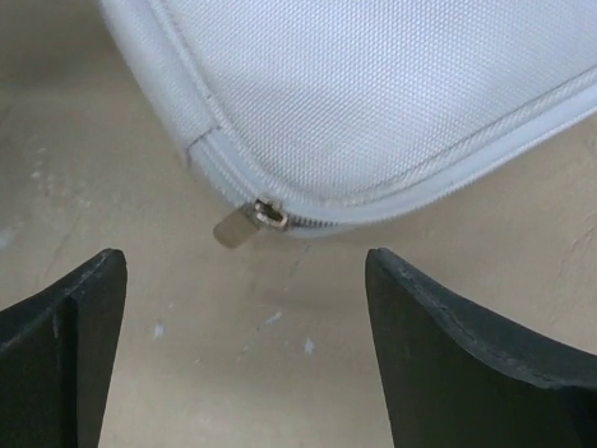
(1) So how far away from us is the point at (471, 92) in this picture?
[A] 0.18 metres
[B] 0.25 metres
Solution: A
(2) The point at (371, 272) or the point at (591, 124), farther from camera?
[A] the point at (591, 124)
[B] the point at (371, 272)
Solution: A
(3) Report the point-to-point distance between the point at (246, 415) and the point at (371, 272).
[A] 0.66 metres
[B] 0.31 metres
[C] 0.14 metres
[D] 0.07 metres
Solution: C
